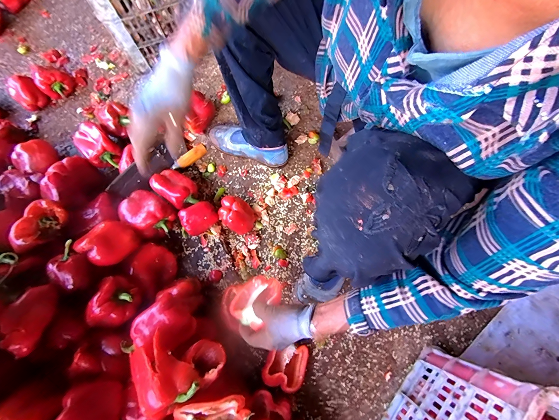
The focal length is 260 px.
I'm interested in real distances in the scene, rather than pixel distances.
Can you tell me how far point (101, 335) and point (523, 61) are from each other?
25.80 inches

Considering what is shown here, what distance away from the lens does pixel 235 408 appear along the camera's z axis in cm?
47.3

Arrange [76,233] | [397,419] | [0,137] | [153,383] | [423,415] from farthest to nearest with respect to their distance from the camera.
[0,137]
[76,233]
[397,419]
[423,415]
[153,383]

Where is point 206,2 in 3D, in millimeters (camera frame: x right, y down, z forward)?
(-95, -269, 336)

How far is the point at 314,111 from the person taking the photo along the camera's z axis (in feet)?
2.545

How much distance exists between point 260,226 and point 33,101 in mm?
781

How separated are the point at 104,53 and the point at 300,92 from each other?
0.662 m

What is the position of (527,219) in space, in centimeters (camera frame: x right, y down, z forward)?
(19.6, 0.8, 20.5)

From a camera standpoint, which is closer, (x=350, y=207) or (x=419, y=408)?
(x=350, y=207)

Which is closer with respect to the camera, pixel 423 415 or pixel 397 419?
pixel 423 415

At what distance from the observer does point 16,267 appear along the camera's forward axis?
18.53 inches

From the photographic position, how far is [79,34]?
34.70 inches

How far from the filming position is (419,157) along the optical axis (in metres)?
0.218

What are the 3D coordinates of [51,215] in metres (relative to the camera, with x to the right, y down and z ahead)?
(-0.479, 0.011, 0.544)

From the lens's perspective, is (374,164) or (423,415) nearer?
(374,164)

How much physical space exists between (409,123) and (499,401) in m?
0.413

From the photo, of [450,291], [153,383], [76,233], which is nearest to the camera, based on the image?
[450,291]

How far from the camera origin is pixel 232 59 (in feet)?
1.682

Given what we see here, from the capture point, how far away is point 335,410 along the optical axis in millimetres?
563

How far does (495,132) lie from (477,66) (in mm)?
71

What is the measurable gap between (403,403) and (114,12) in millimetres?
1108

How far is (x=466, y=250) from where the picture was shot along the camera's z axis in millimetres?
270

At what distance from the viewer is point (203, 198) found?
690 millimetres
